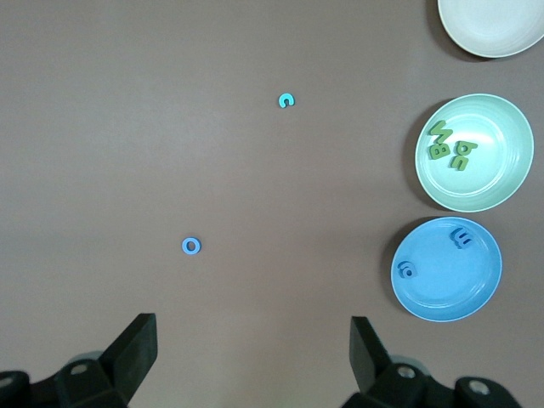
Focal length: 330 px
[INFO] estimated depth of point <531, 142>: 54.4 cm
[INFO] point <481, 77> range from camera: 55.5 cm
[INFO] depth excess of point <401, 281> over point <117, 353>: 48.7 cm
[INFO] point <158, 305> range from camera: 63.1 cm
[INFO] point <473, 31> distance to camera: 54.0 cm
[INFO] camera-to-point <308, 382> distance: 65.2 cm
